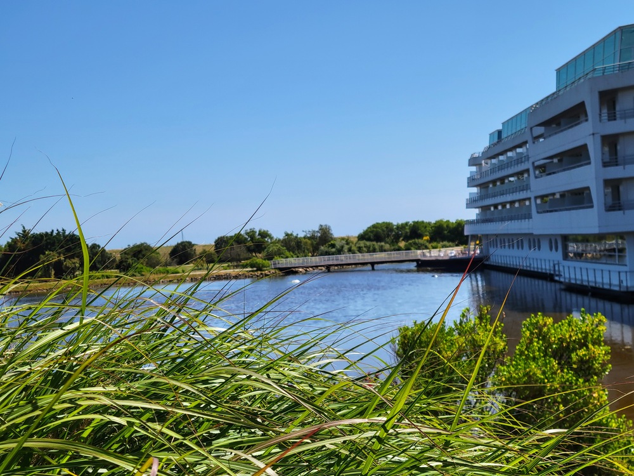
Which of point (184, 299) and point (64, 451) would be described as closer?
point (64, 451)

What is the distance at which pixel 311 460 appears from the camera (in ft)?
5.21

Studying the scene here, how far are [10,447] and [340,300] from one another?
2886cm

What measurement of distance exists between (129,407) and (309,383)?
62 cm

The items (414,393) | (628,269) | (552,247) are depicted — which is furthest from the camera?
(552,247)

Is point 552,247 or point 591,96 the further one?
point 552,247

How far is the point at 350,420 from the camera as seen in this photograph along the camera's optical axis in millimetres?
1254

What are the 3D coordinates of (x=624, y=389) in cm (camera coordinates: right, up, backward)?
(628, -309, -1095)

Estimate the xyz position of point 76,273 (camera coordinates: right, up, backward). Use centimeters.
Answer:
(-125, -18, -279)

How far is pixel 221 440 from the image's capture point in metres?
1.60

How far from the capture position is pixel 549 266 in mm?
33156

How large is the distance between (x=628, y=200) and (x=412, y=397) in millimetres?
25933

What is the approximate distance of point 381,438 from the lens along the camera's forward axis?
1.39 meters

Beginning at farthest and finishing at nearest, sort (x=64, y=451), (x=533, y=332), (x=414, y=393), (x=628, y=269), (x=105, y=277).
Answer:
(x=628, y=269) → (x=533, y=332) → (x=105, y=277) → (x=414, y=393) → (x=64, y=451)

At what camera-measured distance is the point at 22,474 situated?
131 centimetres

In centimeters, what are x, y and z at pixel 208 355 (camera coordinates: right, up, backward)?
(-41, -44, -204)

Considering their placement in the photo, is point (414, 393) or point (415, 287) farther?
point (415, 287)

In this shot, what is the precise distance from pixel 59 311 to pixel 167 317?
60 centimetres

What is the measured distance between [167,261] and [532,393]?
589 centimetres

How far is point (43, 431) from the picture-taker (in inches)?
58.5

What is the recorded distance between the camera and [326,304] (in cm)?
2797

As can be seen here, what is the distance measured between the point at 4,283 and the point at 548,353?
8.08 metres

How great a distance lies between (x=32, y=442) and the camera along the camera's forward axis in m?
1.11
